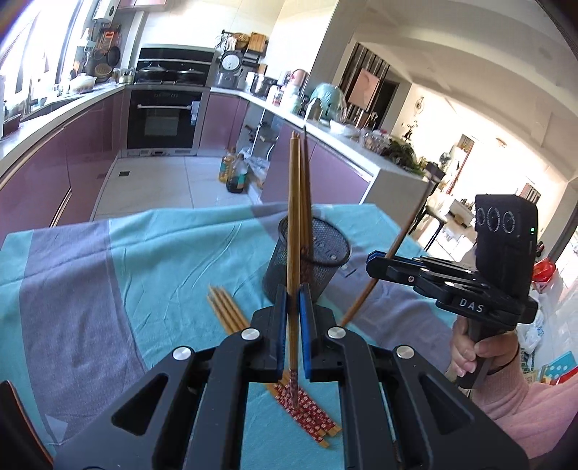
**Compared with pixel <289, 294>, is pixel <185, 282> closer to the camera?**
no

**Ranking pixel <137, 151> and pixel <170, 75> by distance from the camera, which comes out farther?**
pixel <137, 151>

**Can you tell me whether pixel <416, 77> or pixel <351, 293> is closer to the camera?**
pixel <351, 293>

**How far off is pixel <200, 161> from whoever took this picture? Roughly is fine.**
2.2 metres

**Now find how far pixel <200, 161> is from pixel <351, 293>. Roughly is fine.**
2.3 metres

